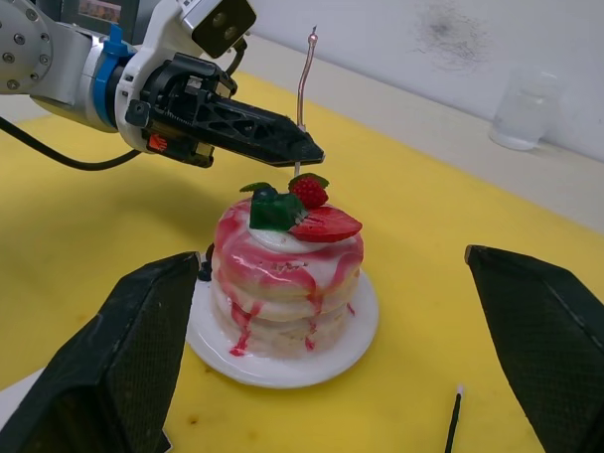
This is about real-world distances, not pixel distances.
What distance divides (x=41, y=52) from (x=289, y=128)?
6.04 inches

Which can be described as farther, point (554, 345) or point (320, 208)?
point (320, 208)

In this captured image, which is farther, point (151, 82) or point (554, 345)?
point (151, 82)

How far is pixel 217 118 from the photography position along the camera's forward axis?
0.212m

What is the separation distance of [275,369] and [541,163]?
0.475 meters

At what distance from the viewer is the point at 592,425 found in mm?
62

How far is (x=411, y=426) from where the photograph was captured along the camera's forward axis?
0.641 feet

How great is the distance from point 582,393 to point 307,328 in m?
0.143

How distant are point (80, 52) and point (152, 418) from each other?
0.243 metres

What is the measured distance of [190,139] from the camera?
0.746 feet

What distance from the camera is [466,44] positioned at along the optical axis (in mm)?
609

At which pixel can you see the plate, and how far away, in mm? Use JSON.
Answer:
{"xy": [349, 338], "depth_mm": 220}

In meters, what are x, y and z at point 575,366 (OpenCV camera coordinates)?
(0.045, 0.023, 0.064)

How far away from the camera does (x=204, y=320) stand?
8.51 inches

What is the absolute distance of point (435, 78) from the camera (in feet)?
2.173

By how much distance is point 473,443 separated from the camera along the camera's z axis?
191 mm

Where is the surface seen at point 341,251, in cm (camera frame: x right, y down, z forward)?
(1.9, 1.2, 19.1)

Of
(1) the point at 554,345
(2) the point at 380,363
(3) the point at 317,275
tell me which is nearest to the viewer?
(1) the point at 554,345
